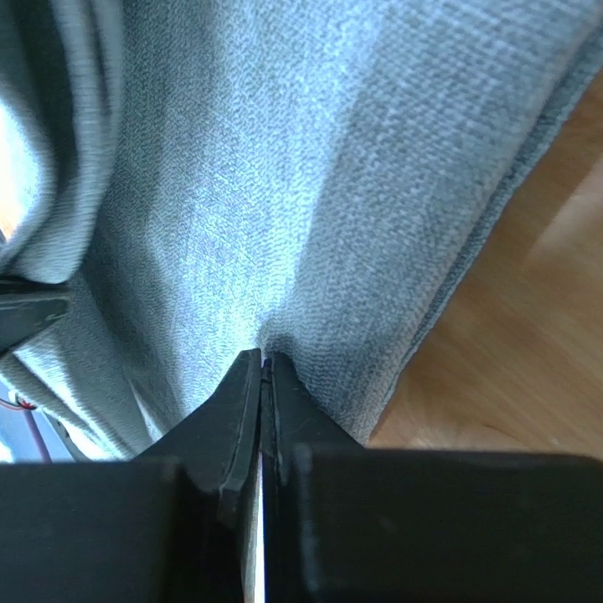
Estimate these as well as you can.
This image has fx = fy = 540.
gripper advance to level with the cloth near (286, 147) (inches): 0.4
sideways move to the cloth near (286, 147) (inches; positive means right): +0.2
